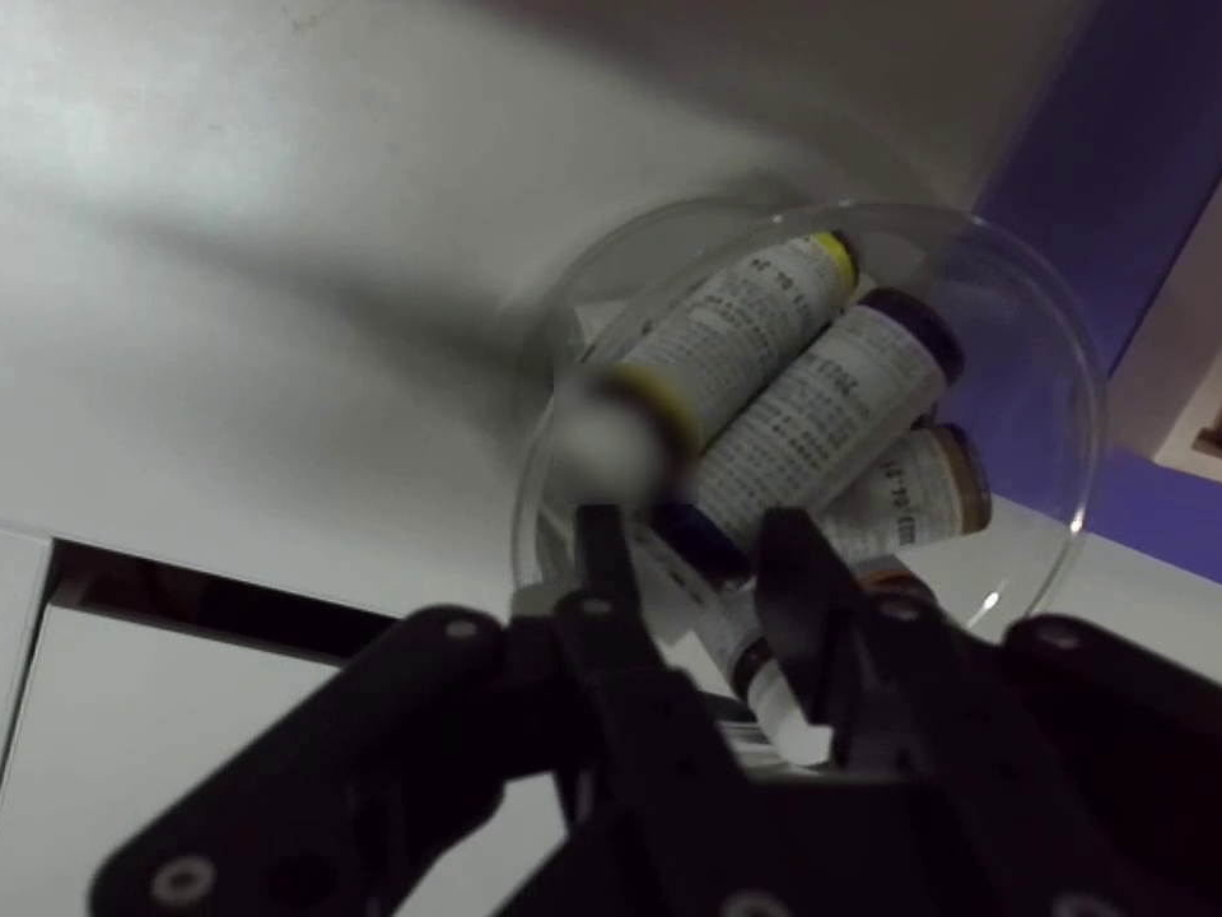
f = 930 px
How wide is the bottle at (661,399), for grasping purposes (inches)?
The bottle at (661,399): about 0.9 in.
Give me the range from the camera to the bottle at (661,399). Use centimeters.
Roughly 17.2 cm.
